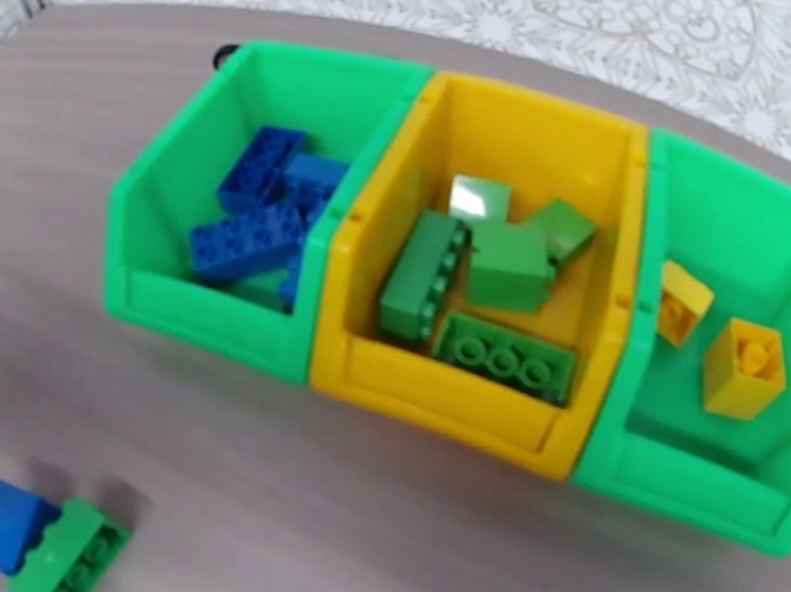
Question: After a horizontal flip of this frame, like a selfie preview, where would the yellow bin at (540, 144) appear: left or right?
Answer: Left

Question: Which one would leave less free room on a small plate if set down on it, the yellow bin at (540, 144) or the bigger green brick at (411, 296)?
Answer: The yellow bin

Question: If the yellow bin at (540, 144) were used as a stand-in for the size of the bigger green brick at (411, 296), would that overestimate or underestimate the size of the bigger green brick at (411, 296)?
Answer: Overestimate

